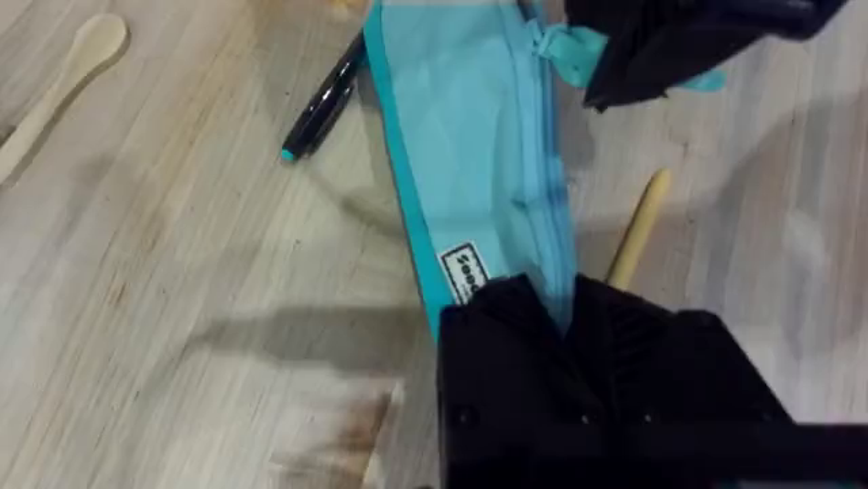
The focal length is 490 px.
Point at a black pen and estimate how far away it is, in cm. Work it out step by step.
Pixel: (326, 94)
Edge pixels: (317, 90), (344, 108)
Size in pixels = sqrt((344 - 317)^2 + (108 - 90)^2) = 32 px
Physical size: about 1.7 cm
Depth = focal length * physical size / size in pixels = 490 * 1.7 / 32 = 26.0 cm
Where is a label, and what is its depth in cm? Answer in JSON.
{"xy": [465, 272], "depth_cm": 21.6}
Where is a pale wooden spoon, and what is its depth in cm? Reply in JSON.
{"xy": [61, 75], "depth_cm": 27.1}
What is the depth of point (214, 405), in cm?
24.1
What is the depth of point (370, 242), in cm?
26.7
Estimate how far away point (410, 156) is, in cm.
21.8
